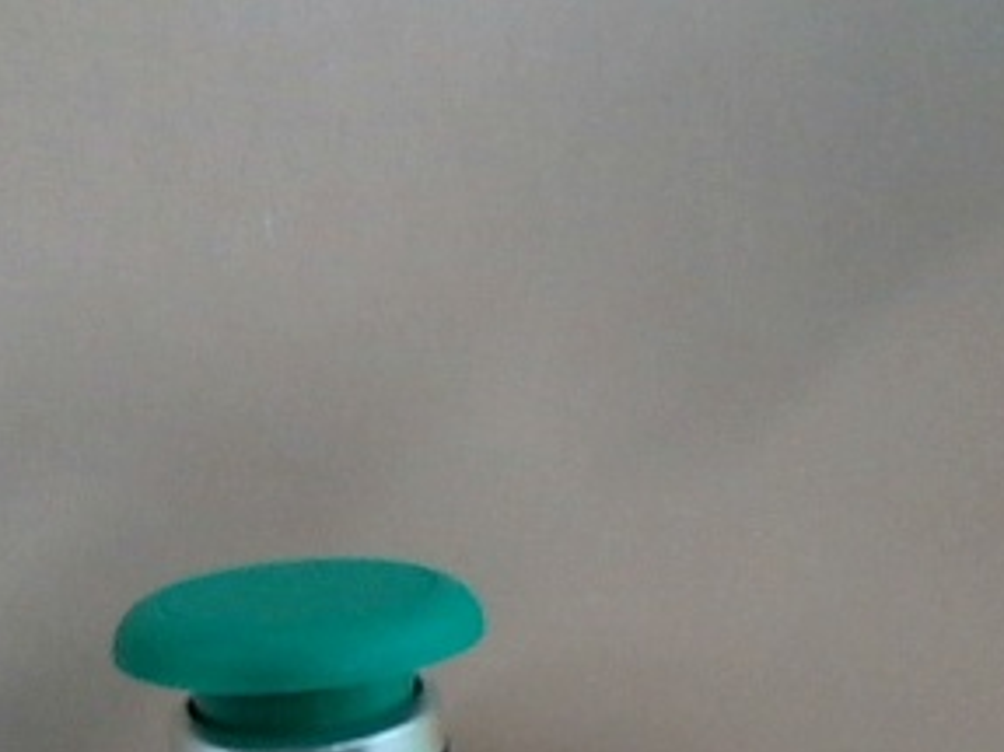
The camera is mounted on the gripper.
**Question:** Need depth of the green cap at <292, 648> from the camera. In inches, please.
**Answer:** about 5.4 inches

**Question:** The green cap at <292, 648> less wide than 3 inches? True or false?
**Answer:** true

